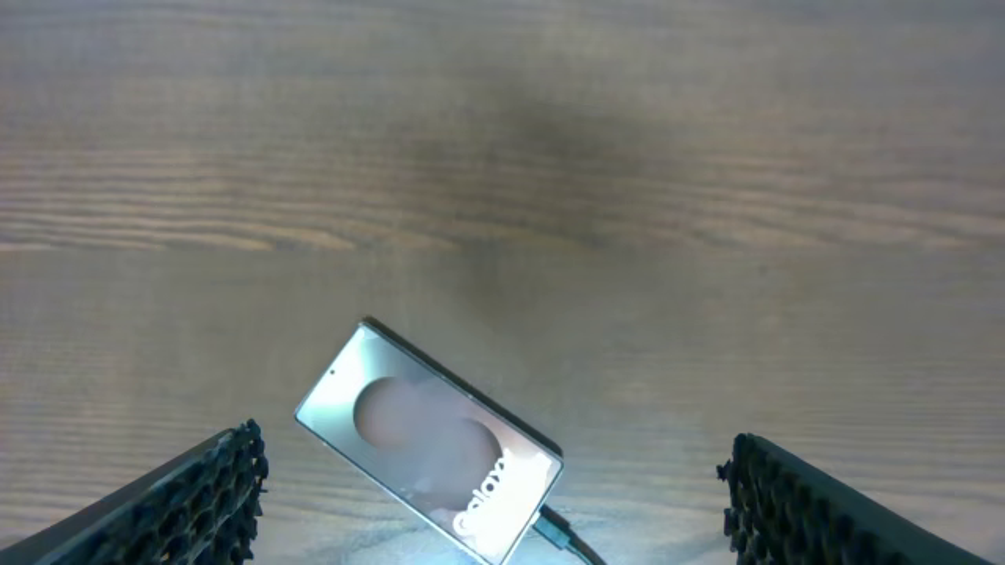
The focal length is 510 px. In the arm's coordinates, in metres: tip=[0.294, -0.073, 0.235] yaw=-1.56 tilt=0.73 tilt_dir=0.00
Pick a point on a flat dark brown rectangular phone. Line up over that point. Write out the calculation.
Flat dark brown rectangular phone: pixel (412, 427)
Going straight down, the gripper lands at: (501, 436)
Gap right in the image ≈ -0.057 m
Gap up in the image ≈ 0.005 m
Image right, in the arm's axes = (cos(yaw), sin(yaw)) = (cos(-1.56), sin(-1.56)) = (0.011, -1.000)
Image up, in the arm's axes = (-sin(yaw), cos(yaw)) = (1.000, 0.011)
Move = gap right × image right + gap up × image up = -0.057 × (0.011, -1.000) + 0.005 × (1.000, 0.011) = (0.004, 0.057) m
Goal = tip + move = (0.294, -0.073) + (0.004, 0.057) = (0.298, -0.016) m
Length of the move = √(0.004² + 0.057²) = 0.057 m
Lined up before moving (within 0.02 m)? 0.057 ≥ 0.02, so no
